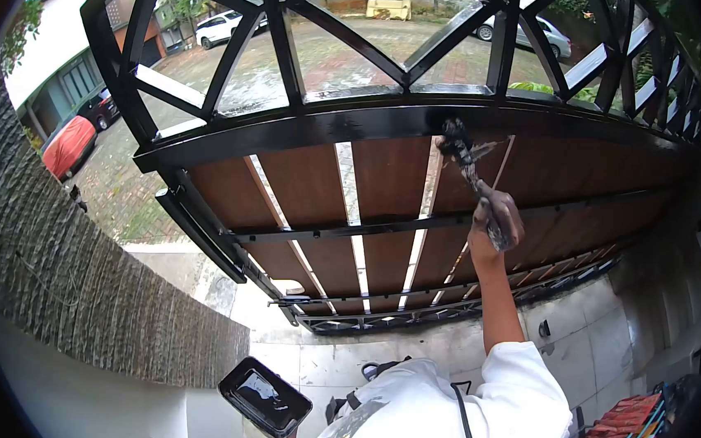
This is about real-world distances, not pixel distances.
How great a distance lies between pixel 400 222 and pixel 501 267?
11.41 inches

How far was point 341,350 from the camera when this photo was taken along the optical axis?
140.6 centimetres

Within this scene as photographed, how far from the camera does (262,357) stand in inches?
55.74

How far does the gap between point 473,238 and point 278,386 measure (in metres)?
0.48

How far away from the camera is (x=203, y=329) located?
1.03 meters

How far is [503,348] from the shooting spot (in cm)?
31.0

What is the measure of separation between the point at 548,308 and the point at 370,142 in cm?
182.5

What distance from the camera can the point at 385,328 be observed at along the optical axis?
1459 millimetres

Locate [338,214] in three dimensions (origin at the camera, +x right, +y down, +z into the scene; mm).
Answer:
(-26, -10, 551)

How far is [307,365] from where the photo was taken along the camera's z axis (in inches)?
53.26

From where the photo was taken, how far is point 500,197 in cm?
25.7

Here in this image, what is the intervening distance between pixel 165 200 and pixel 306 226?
0.33 metres

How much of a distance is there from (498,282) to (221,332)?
1383 mm

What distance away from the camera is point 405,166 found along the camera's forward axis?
0.45 metres

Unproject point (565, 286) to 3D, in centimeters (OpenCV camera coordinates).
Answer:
(164.7, 55.2, 136.6)

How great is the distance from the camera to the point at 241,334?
4.656ft

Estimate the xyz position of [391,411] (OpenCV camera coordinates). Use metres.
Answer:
(0.051, 0.247, 0.252)
